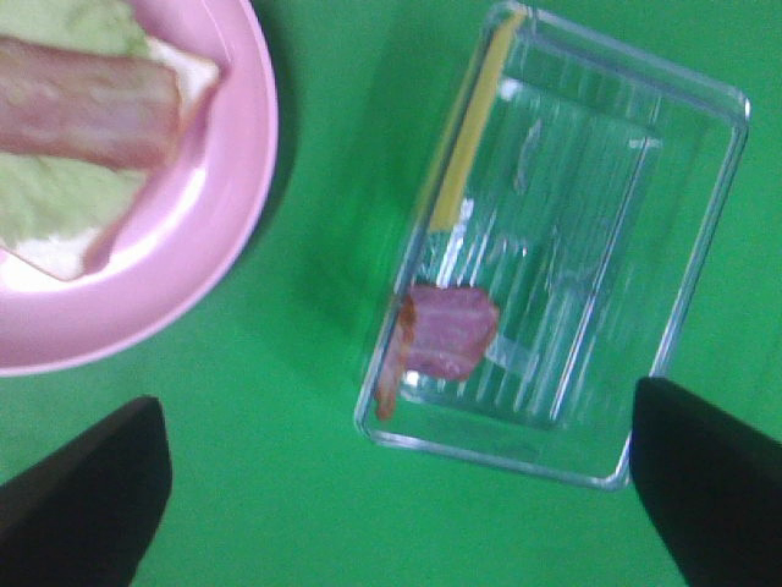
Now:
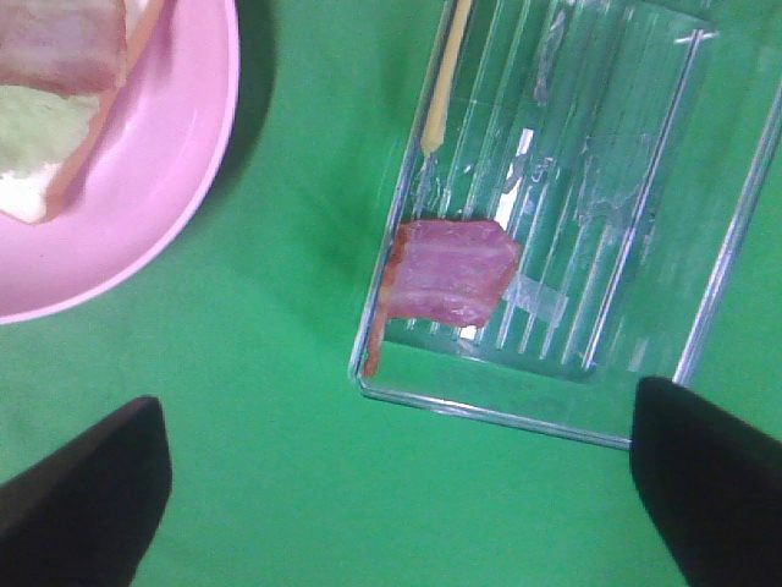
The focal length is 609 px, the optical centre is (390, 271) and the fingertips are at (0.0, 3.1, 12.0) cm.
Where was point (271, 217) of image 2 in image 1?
[282, 281]
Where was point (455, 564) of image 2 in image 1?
out of view
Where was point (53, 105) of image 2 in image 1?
[103, 178]
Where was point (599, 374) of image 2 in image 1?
[564, 424]
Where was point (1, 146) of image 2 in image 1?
[49, 211]
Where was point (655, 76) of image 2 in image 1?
[612, 174]
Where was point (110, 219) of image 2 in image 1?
[137, 279]
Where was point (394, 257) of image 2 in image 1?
[403, 317]
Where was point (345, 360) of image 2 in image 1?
[343, 406]
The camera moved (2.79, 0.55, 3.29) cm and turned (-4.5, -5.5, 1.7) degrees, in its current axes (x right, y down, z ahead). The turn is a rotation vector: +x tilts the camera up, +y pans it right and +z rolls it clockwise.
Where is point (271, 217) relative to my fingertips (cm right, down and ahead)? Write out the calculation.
In image 1: (282, 281)
Lens distortion: small
Without the rotation = (282, 281) rotated by (4.5, 5.5, -1.7) degrees = (341, 236)
Parallax in x = 341 - 271 = 70 px
Pixels from centre = 341 - 390 = -49 px
Depth = (focal length * move right - pixels from centre * move ahead) / parallax = (609 * 2.79 - (-49) * 3.29) / 70 = (1699.11 - (-161.21)) / 70 = 1860.32 / 70 = 26.6 cm
Right of the camera = (x - centre x) * depth / focal length = (271 - 390) * 26.6 / 609 = -5.2 cm
Down from the camera = (y - centre y) * depth / focal length = (217 - 271) * 26.6 / 609 = -2.4 cm
From the fingertips = (right, down, depth) - fingertips = (-5.2, -2.4, 26.6) - (0.0, 3.1, 12.0) = (-5.2, -5.5, 14.6) cm
Would the fingertips close on that exact spot? no
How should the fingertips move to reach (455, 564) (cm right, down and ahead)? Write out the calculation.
In image 1: out of view, so can't triangulate
Depth by eye ≈ 31.4 cm
Right of the camera ≈ 3.3 cm
Down from the camera ≈ 14.9 cm
From the fingertips = (right, down, depth) - fingertips = (3.3, 14.9, 31.4) - (0.0, 3.1, 12.0) = (3.3, 11.8, 19.4) cm
Would the fingertips close on that exact spot? no
